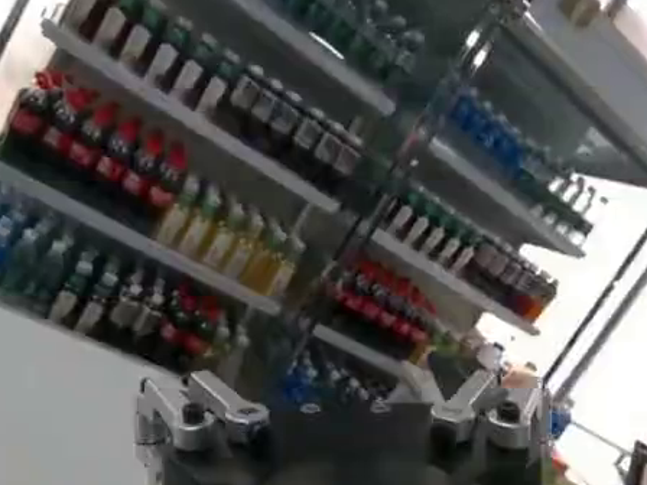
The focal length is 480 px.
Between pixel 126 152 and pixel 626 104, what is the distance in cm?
155.7

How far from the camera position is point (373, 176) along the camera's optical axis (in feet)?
4.53

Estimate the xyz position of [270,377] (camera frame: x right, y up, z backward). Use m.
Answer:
(-0.158, -0.400, -1.407)

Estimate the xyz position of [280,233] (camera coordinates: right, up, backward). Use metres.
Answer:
(-0.130, 0.028, -1.431)

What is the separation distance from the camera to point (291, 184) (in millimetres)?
1390

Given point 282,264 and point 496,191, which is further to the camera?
point 496,191

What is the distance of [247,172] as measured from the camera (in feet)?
5.52

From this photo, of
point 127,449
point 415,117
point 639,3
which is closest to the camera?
point 127,449

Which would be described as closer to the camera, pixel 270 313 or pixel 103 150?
pixel 103 150

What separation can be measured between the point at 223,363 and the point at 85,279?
1.534ft

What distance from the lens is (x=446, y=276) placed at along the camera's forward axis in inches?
64.18

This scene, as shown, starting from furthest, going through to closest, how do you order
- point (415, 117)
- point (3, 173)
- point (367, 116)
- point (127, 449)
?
point (367, 116) > point (415, 117) > point (3, 173) > point (127, 449)

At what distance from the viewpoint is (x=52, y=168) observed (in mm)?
1203

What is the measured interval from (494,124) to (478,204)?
28.4cm

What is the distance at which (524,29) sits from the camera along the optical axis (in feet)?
4.87

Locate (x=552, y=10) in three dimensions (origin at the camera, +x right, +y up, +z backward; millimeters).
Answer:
(686, 696, -1447)

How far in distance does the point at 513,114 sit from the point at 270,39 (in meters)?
0.97

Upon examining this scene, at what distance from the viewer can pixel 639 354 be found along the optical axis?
10.052 ft

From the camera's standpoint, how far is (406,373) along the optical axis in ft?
4.63

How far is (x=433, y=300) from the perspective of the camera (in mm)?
2043

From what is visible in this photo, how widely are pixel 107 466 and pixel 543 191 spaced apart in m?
1.69

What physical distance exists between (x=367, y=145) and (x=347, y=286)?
450 mm

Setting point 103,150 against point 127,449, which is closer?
point 127,449
